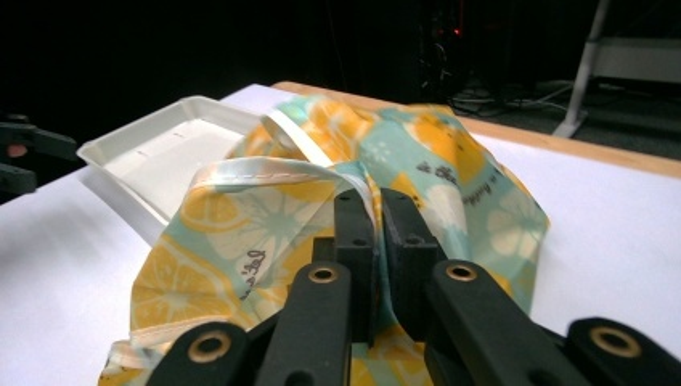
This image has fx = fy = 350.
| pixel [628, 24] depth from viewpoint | 1.4 meters |
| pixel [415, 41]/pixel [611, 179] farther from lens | Pixel [415, 41] |
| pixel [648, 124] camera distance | 1.5 meters |
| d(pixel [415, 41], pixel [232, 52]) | 0.8 meters |
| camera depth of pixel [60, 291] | 0.3 meters |
